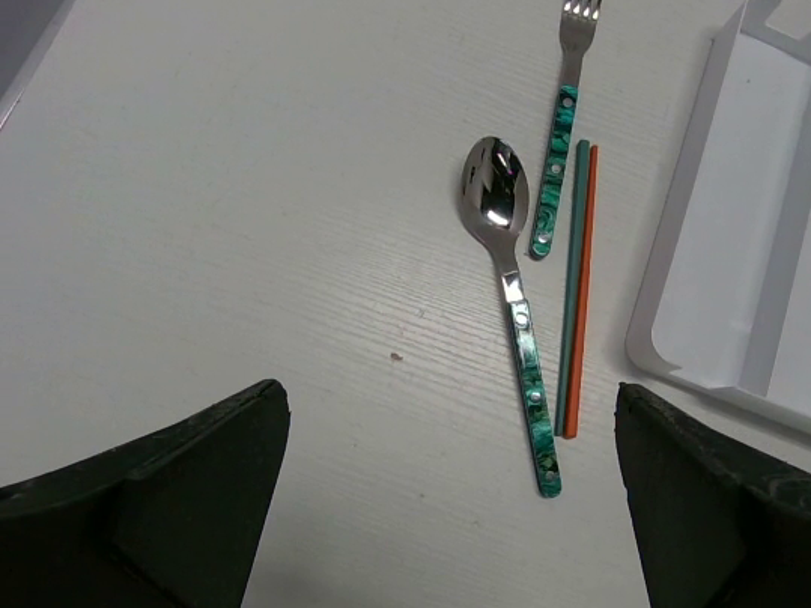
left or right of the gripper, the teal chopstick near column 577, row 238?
Right
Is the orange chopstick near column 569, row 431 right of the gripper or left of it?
Right
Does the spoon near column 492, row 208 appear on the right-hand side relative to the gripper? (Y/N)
Y
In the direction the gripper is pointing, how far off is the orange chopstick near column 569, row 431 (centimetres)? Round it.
9 cm
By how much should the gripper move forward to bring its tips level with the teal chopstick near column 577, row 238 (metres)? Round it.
0.20 m
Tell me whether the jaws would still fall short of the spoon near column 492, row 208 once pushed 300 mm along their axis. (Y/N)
N
